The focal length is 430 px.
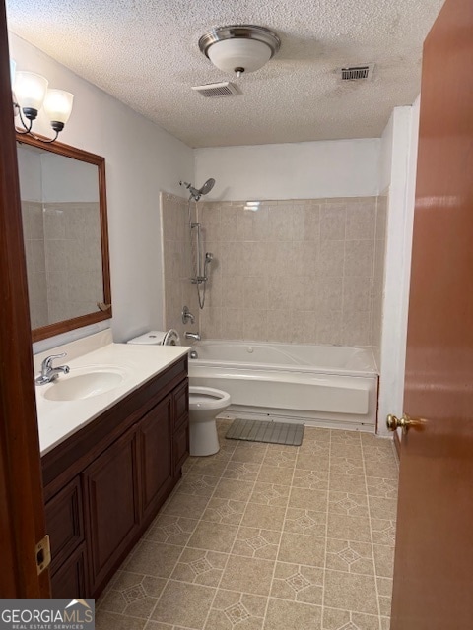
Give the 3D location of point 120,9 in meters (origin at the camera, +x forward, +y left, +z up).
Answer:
(1.67, 0.45, 1.18)

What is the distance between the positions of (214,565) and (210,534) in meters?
0.23

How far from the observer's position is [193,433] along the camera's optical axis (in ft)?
9.87

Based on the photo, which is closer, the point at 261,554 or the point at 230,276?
the point at 261,554

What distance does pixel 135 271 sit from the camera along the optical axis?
3.02 meters

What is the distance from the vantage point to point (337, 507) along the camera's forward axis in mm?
2445

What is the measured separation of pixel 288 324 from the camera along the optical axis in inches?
169

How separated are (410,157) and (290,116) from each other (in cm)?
89

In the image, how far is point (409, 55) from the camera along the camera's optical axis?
2.11 m

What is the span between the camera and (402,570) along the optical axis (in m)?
1.25

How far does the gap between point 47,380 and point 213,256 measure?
2.58 m

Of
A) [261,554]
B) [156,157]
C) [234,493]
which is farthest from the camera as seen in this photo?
[156,157]

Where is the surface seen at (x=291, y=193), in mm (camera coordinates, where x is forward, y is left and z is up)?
(4062, -514, 1143)

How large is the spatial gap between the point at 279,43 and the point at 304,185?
2.11 metres

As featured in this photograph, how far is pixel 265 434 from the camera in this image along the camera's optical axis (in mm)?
3367

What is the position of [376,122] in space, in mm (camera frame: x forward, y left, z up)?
(3338, -1084, 1487)

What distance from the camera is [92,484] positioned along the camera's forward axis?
65.4 inches

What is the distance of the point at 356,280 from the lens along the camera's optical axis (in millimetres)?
4047

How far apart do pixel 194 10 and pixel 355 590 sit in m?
2.47

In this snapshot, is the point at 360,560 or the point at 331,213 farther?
the point at 331,213

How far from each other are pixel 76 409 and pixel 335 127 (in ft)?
9.65

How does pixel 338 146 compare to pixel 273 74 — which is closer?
pixel 273 74

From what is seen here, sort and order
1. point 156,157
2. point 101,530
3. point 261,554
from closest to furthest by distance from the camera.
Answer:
point 101,530 < point 261,554 < point 156,157
